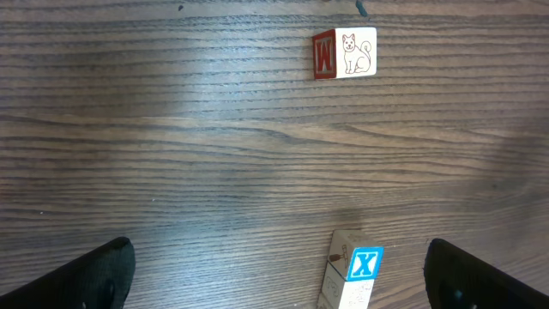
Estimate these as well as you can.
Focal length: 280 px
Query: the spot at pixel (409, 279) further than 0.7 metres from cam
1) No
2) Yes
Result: 1
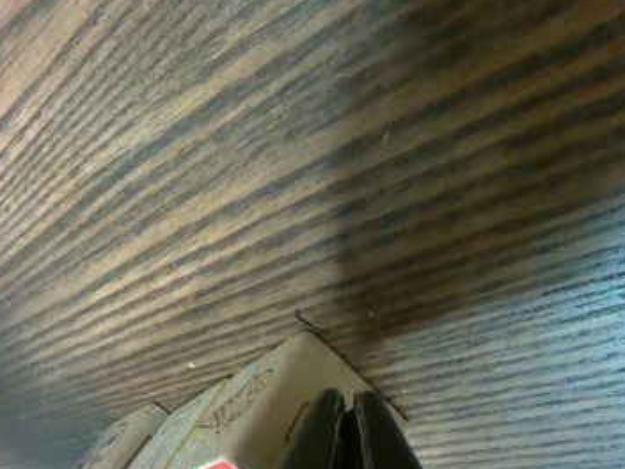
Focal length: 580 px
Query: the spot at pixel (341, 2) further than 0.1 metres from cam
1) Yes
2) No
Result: 2
